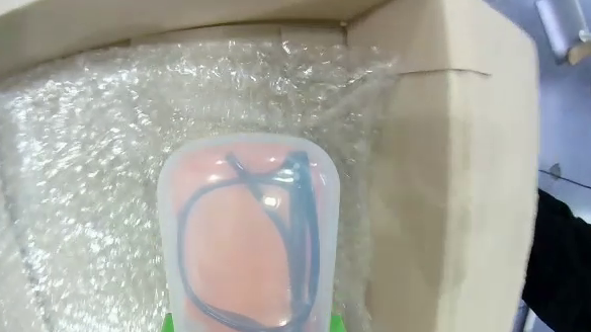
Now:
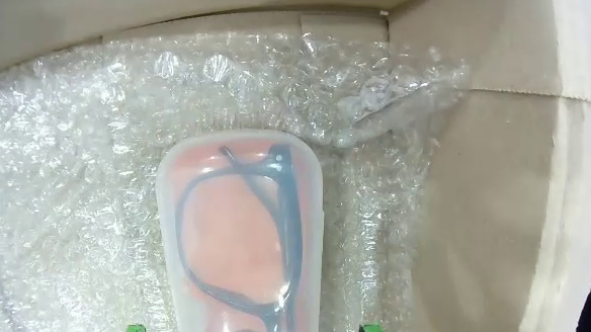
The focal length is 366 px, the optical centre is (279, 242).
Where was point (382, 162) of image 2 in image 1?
[342, 131]
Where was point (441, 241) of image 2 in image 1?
[390, 186]
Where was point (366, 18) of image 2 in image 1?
[328, 28]
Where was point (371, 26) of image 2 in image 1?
[332, 34]
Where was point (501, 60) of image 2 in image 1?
[418, 50]
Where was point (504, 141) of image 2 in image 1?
[423, 104]
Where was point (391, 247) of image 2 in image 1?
[354, 198]
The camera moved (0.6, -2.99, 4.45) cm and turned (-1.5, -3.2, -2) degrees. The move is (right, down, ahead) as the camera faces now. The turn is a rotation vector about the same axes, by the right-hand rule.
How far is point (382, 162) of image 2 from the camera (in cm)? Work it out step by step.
In image 1: (342, 131)
Lens distortion: small
With the camera's turn undone = (342, 131) rotated by (1.5, 3.2, 2) degrees = (368, 122)
Parallax in y = 122 − 162 = -40 px
Pixels from centre = 122 − 242 = -120 px
Depth = (focal length × move down − pixels from centre × move ahead) ÷ parallax = (366 × (-2.99) − (-120) × 4.45) ÷ (-40) = (-1094.34 − (-534)) ÷ (-40) = -560.34 ÷ (-40) = 14.0 cm
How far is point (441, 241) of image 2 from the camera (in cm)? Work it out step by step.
In image 1: (390, 186)
Lens distortion: too large to triangulate
Depth by eye ≈ 12.6 cm
